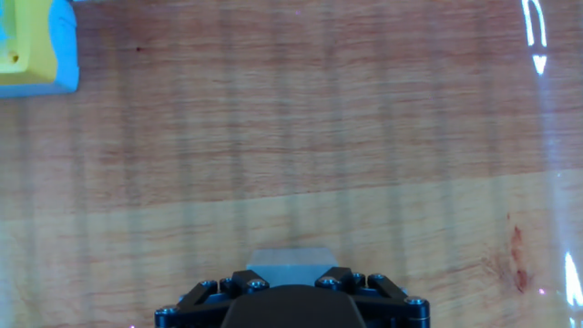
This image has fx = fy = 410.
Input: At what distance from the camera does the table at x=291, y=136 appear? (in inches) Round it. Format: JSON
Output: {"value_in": 13}
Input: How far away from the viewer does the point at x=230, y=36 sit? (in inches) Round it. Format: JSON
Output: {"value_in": 13}
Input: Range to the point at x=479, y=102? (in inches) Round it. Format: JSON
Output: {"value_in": 13}
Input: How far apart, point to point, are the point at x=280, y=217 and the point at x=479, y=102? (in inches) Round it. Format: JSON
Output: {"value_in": 7}
